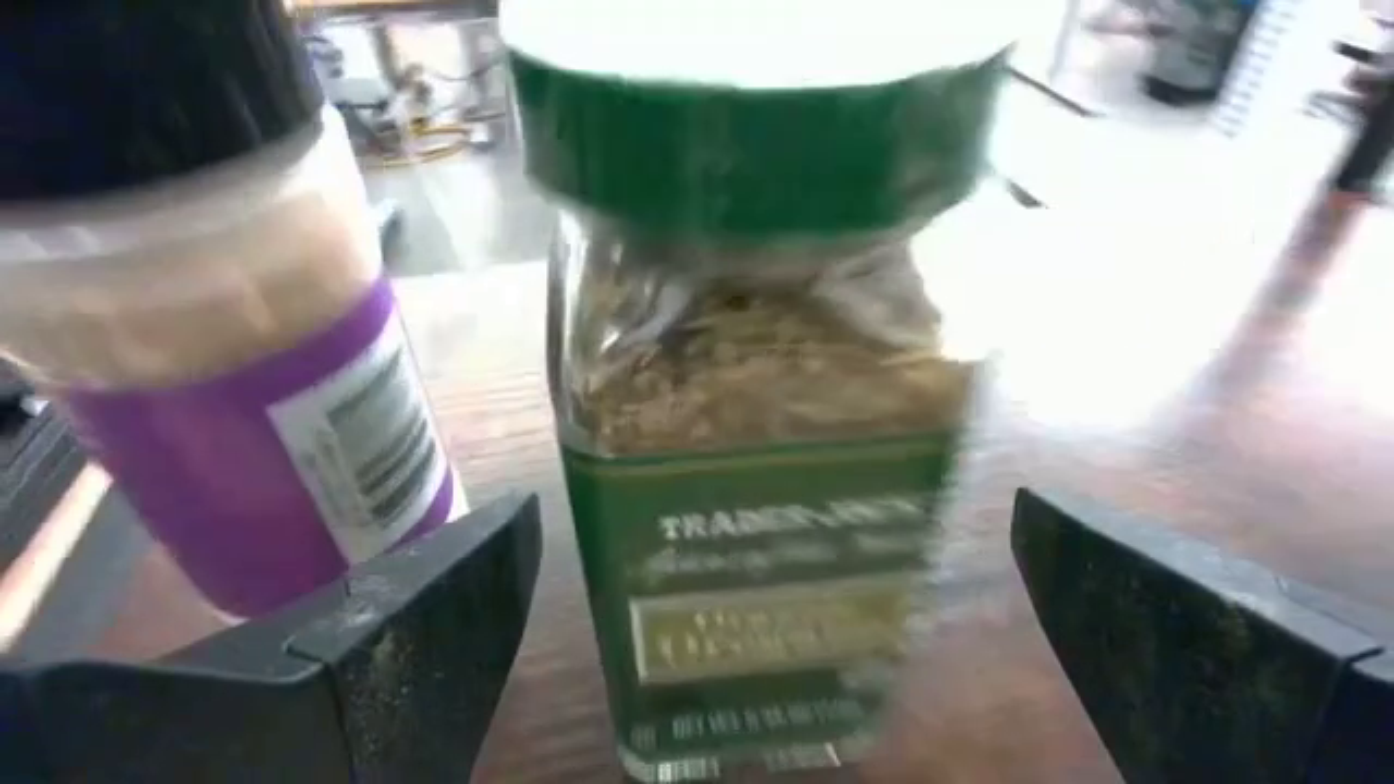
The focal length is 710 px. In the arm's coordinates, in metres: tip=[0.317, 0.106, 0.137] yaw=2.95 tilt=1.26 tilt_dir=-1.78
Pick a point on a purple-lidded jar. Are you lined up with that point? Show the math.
Purple-lidded jar: pixel (240, 393)
Spot straight below the gripper: (751, 651)
Error right in the image ~ -0.071 m
Error up in the image ~ -0.003 m
Image right, in the arm's axes = (cos(yaw), sin(yaw)) = (cos(2.95), sin(2.95)) = (-0.982, 0.190)
Image up, in the arm's axes = (-sin(yaw), cos(yaw)) = (-0.190, -0.982)
Move = error right * image right + error up * image up = -0.071 * (-0.982, 0.190) + (-0.003) * (-0.190, -0.982) = (0.070, -0.011) m
Goal = tip + move = (0.317, 0.106) + (0.070, -0.011) = (0.387, 0.095) m
Distance to move = sqrt(0.070**2 + (-0.011)**2) = 0.071 m
Lined up (within 0.02 m)? 0.071 >= 0.02, so no
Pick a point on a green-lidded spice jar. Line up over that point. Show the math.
Green-lidded spice jar: pixel (752, 480)
Spot straight below the gripper: (751, 651)
Error right in the image ~ -0.006 m
Error up in the image ~ -0.021 m, ignoring height (the point only appears above the landing spot because of the viewpoint)
Image right, in the arm's axes = (cos(yaw), sin(yaw)) = (cos(2.95), sin(2.95)) = (-0.982, 0.190)
Image up, in the arm's axes = (-sin(yaw), cos(yaw)) = (-0.190, -0.982)
Move = error right * image right + error up * image up = -0.006 * (-0.982, 0.190) + (-0.021) * (-0.190, -0.982) = (0.010, 0.019) m
Goal = tip + move = (0.317, 0.106) + (0.010, 0.019) = (0.327, 0.125) m
Distance to move = sqrt(0.010**2 + 0.019**2) = 0.021 m
Lined up before moving (within 0.02 m)? 0.021 >= 0.02, so no
